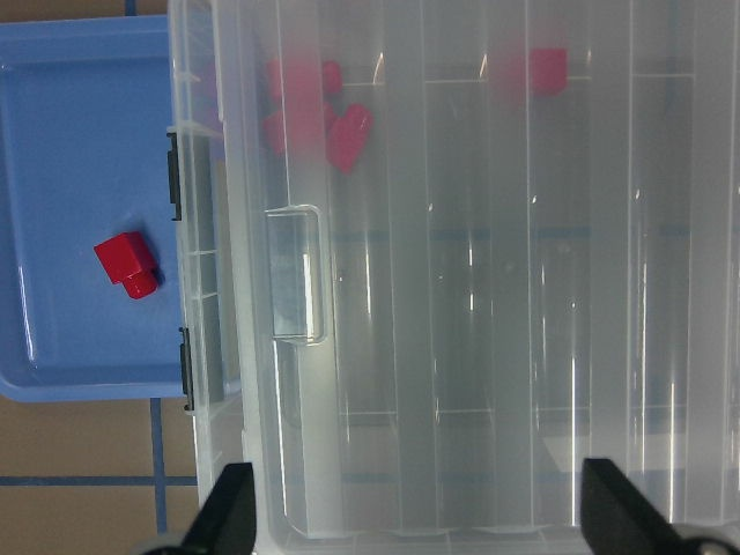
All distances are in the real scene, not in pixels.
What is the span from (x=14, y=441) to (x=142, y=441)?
12.5 cm

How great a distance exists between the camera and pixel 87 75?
469 millimetres

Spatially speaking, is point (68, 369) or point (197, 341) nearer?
point (197, 341)

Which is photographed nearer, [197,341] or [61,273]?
[197,341]

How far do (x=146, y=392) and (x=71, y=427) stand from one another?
94 millimetres

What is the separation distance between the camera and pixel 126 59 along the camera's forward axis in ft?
1.526

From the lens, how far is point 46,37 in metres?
0.444

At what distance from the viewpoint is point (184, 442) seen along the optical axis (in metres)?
0.512

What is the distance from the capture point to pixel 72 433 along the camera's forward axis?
1.675ft

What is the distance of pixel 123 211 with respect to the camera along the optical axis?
48.5 centimetres

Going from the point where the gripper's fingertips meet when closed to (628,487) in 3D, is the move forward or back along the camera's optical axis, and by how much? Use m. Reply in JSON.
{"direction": "back", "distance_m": 0.033}

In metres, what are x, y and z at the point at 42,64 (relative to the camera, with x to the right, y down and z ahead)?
(-0.292, -0.186, 0.466)

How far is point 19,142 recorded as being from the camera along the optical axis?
1.567 ft

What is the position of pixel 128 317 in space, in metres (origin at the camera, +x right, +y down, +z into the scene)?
(-0.228, 0.038, 0.496)

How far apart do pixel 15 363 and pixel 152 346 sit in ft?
0.399

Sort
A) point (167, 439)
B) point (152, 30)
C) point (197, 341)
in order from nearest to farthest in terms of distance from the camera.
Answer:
point (197, 341), point (152, 30), point (167, 439)

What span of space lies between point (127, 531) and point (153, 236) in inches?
11.49

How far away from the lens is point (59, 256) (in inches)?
19.30

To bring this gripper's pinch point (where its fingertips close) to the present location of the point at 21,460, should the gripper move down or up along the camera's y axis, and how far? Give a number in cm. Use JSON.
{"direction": "down", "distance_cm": 12.0}

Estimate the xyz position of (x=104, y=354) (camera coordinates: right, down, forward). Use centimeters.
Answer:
(-25.3, 7.3, 50.0)

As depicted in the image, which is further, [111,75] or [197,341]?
[111,75]

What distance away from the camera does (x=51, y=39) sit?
1.462 feet

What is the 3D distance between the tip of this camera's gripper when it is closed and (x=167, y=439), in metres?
0.421

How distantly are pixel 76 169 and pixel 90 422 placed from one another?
0.238m

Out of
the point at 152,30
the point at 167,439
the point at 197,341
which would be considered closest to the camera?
the point at 197,341

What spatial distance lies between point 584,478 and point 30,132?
52.7 cm

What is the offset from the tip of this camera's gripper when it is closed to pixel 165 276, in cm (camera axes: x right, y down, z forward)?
(-20.4, -5.8, 33.1)
